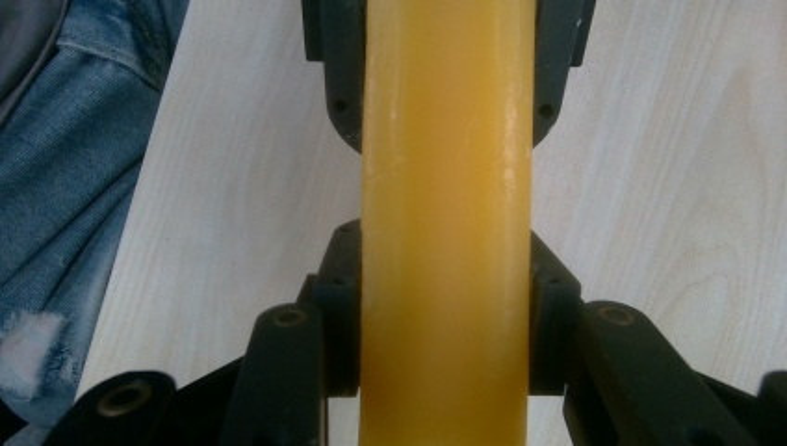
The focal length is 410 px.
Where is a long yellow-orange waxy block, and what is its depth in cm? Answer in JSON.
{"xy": [450, 47], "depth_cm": 6.8}
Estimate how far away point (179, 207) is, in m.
0.183
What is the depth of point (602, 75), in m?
0.170
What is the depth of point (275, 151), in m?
0.179
